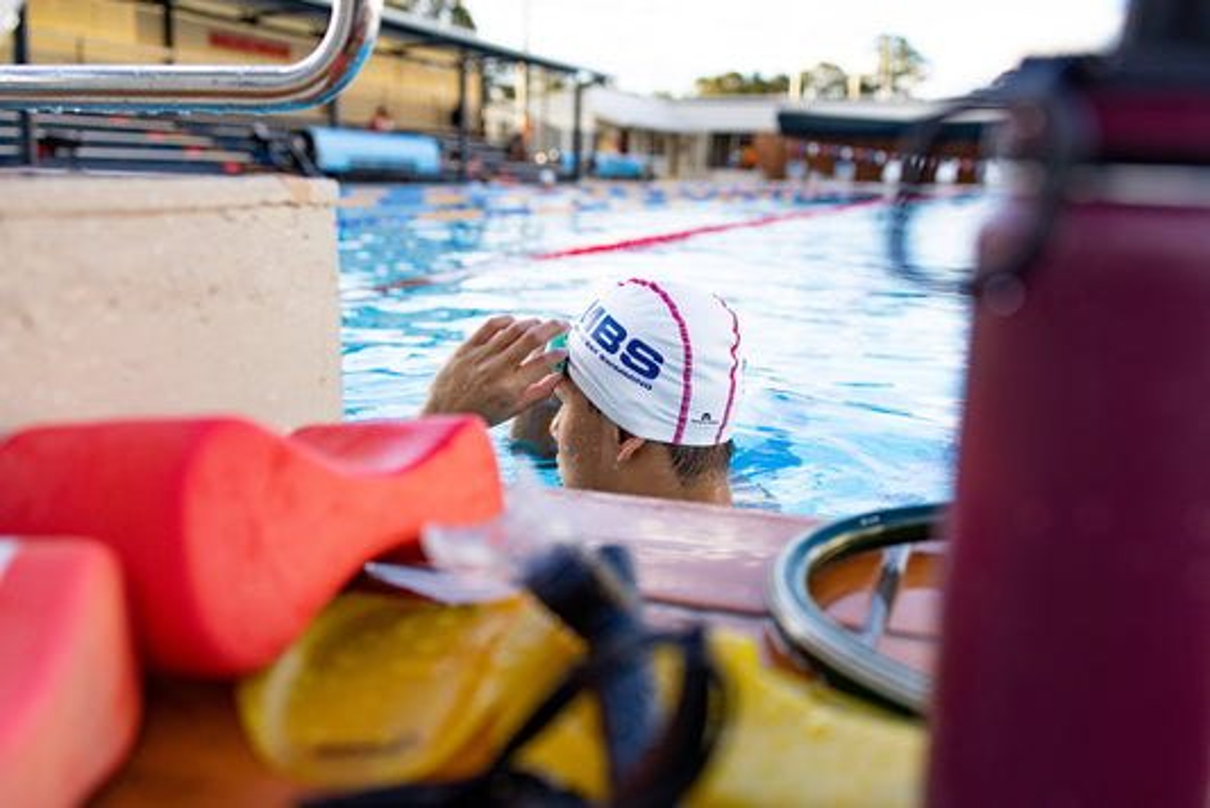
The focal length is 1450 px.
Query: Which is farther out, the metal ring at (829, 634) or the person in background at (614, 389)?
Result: The person in background.
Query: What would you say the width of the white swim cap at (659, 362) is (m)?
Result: 0.20 meters.
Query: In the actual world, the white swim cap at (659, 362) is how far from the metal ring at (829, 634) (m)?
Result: 0.59 meters.
